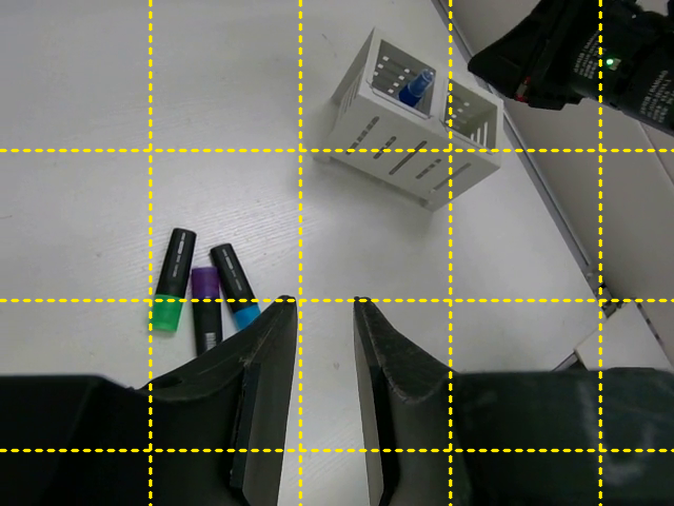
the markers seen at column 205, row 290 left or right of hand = left
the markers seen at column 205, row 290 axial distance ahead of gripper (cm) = 15.0
